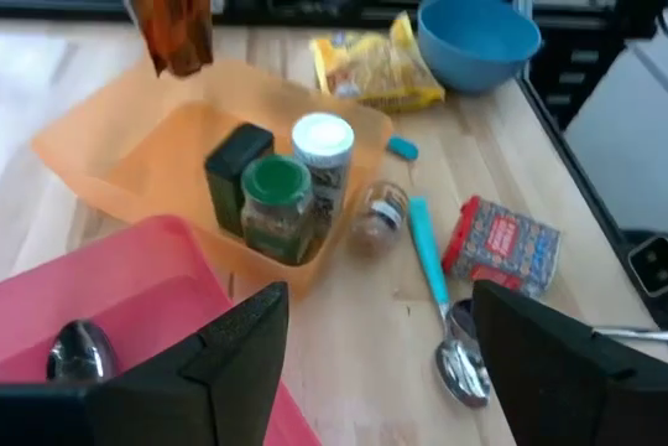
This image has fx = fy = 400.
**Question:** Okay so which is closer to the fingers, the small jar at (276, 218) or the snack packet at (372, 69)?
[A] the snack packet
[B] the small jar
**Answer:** B

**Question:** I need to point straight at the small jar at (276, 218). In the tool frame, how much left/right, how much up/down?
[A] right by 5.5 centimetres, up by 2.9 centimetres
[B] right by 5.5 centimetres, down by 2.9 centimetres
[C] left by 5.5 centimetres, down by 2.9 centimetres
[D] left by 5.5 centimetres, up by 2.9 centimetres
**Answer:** C

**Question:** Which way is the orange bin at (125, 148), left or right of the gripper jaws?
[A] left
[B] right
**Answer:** A

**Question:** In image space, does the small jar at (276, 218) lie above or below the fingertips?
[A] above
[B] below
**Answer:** A

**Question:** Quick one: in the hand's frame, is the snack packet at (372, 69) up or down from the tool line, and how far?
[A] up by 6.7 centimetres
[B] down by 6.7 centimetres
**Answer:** A

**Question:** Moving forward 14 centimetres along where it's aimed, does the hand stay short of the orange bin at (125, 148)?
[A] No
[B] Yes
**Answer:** B

